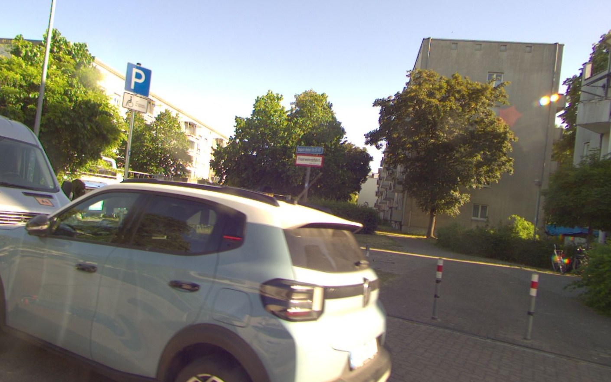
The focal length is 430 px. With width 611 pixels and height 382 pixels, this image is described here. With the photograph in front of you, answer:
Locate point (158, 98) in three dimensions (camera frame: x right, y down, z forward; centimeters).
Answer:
(-2401, -1445, 6883)

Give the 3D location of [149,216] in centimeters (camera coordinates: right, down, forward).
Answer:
(-110, 17, 293)

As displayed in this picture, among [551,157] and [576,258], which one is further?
[551,157]

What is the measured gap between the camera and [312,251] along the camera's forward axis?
266 centimetres

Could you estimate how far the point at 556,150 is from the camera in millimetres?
43488

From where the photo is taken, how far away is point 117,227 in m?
2.90

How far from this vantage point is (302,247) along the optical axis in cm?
257

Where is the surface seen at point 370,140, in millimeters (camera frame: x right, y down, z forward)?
(5138, -3846, 35008)

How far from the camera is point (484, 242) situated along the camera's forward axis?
20853mm

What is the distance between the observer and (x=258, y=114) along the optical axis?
115 feet

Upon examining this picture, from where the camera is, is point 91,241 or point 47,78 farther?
point 47,78

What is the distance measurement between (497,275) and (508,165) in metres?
21.6

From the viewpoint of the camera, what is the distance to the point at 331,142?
3354 centimetres

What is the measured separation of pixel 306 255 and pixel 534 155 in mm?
39985

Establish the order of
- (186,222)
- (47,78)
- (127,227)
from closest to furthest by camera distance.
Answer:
(127,227)
(186,222)
(47,78)

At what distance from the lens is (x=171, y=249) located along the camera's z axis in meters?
3.04

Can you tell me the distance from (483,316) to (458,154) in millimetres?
32799

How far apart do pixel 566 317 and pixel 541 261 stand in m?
11.8

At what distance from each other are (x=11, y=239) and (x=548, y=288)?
12641 millimetres

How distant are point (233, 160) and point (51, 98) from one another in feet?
66.8

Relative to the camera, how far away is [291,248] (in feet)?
8.08

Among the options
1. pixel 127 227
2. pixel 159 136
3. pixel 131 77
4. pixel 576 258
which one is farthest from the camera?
pixel 159 136

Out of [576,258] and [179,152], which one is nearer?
[576,258]
